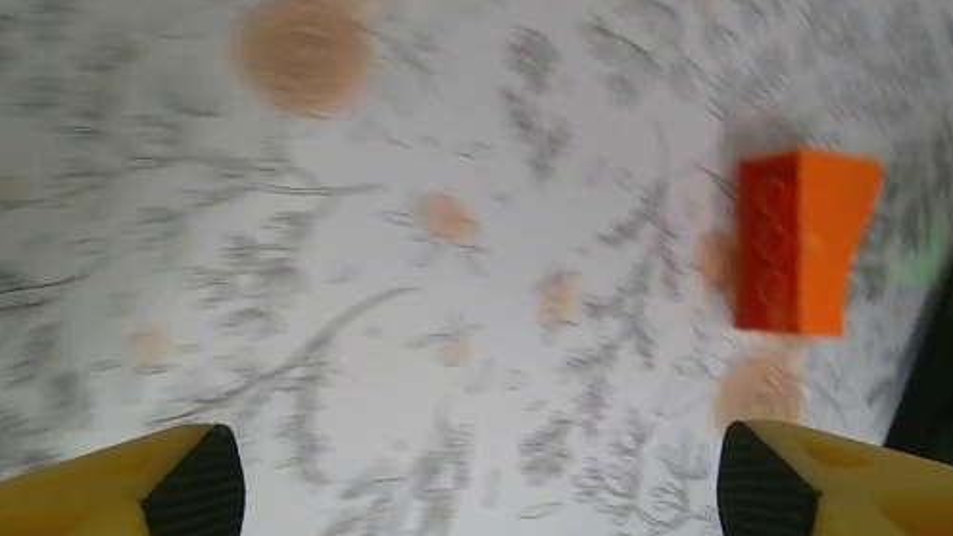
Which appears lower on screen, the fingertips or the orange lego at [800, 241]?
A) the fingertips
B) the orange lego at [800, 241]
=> A) the fingertips
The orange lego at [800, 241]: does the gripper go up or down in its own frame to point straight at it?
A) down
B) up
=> A) down
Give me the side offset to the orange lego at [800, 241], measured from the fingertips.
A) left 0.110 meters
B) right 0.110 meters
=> B) right 0.110 meters
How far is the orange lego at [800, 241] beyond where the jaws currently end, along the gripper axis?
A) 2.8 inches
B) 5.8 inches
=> B) 5.8 inches
